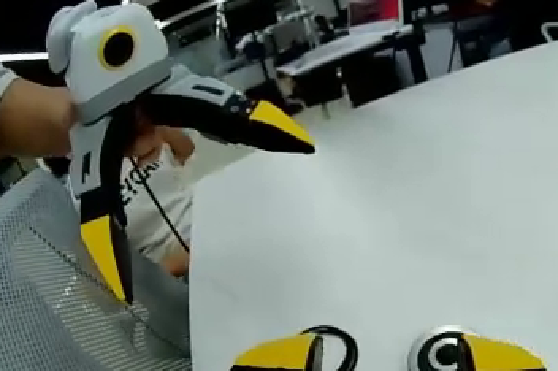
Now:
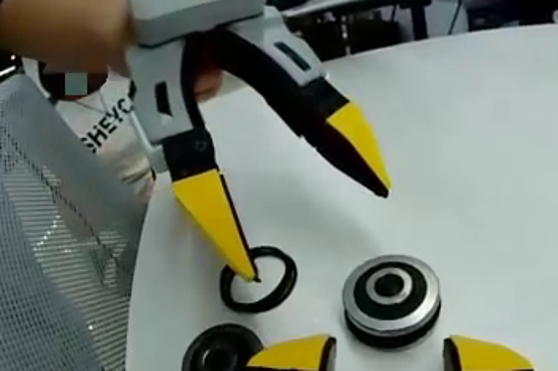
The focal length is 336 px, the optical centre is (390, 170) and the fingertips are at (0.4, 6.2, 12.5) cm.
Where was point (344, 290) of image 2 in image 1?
[409, 356]
